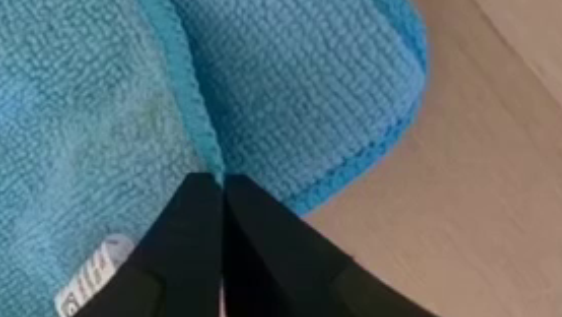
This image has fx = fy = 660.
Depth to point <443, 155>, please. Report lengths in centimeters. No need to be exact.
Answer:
13 cm.
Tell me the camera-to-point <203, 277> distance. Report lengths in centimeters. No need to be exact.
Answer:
7 cm.
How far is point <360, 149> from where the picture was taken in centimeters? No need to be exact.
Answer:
13 cm.
